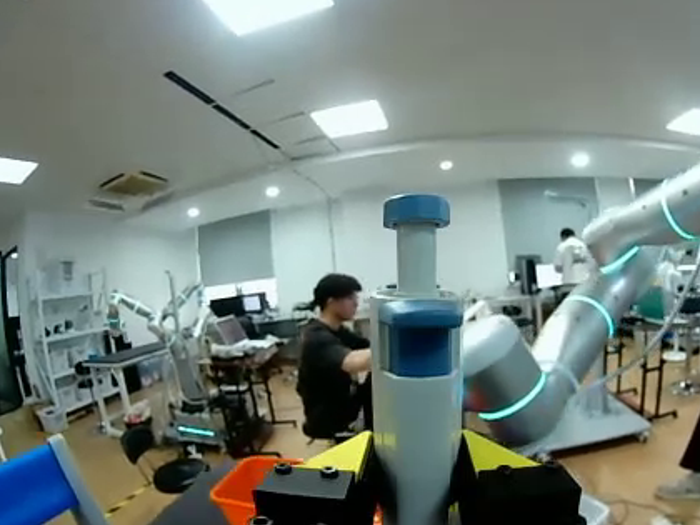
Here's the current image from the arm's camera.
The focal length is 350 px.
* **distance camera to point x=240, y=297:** 5.8 m.
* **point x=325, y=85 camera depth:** 2.5 m.
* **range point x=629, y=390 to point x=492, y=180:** 3.8 m.
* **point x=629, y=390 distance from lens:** 2.1 m.
